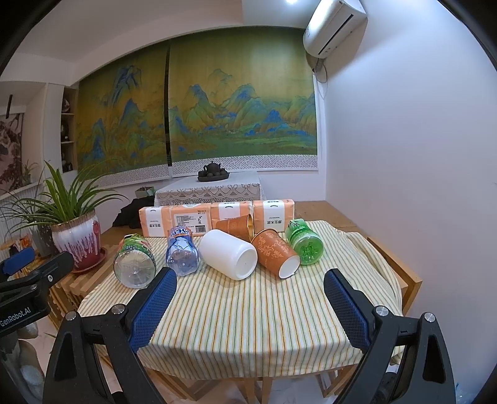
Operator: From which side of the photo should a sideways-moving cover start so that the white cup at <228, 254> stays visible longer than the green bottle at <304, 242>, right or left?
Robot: Right
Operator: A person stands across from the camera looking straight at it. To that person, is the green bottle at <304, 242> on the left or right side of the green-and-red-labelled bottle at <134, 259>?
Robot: Left
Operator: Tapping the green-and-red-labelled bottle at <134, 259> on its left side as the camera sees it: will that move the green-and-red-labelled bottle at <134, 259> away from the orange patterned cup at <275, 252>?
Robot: No
